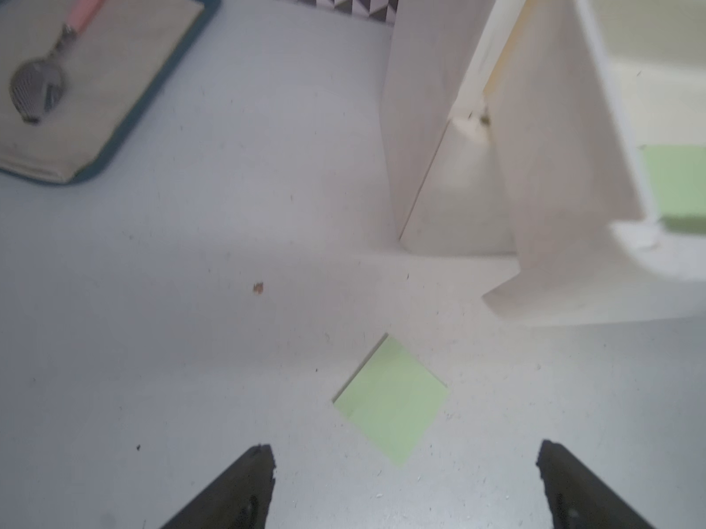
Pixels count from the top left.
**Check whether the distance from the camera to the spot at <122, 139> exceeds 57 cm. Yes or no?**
No.

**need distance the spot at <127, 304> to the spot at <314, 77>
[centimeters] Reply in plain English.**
A straight line from the spot at <127, 304> to the spot at <314, 77> would be 31.6 cm long.

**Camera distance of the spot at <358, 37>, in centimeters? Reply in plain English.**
The depth of the spot at <358, 37> is 43.4 cm.

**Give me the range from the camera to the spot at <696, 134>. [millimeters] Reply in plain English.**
From where the picture was taken, the spot at <696, 134> is about 200 mm away.

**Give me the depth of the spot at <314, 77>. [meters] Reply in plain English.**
The distance between the lens and the spot at <314, 77> is 0.394 m.

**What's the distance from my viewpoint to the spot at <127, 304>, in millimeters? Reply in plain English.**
The camera sees the spot at <127, 304> at a depth of 285 mm.

